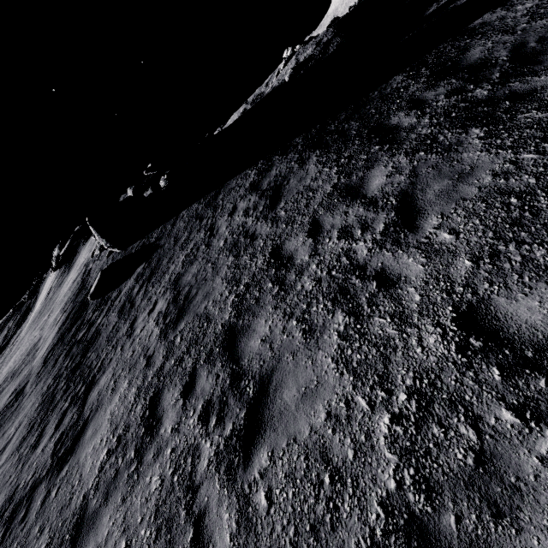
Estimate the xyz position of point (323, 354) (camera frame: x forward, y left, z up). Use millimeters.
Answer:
(3939, -708, -1163)

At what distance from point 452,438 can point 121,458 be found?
5.71m

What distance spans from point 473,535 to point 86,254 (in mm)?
25618

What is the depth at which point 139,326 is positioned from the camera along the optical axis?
853 centimetres

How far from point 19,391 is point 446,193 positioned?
18165 mm

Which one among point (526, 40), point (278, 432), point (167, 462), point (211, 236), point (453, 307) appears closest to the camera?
point (453, 307)

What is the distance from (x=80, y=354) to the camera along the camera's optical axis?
1062cm

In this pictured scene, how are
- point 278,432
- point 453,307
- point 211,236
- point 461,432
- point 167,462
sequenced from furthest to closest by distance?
point 211,236 > point 167,462 > point 278,432 > point 453,307 > point 461,432

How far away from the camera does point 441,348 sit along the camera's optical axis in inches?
120

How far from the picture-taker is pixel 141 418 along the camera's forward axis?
5.63m

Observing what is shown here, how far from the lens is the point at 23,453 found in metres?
8.36

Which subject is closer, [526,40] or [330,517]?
[330,517]

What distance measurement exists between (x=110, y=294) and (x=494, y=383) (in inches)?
534

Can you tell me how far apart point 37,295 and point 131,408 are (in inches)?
1499

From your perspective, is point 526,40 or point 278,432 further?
point 526,40

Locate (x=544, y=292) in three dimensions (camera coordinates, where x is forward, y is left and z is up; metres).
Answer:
(2.77, -2.73, -0.19)

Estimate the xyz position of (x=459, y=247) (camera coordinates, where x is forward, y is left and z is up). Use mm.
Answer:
(3629, -2455, 346)

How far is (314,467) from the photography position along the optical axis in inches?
121

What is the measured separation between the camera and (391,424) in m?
2.88

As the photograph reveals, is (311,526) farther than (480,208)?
No

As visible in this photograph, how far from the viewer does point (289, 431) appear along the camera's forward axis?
3523 mm

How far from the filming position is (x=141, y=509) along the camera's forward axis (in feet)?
13.9

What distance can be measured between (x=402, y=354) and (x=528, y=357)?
1111mm
